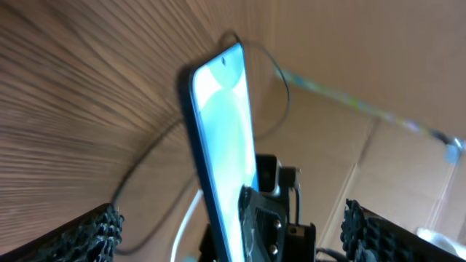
The gripper is lined up with the phone once it moves 0 in left and 2 in up.
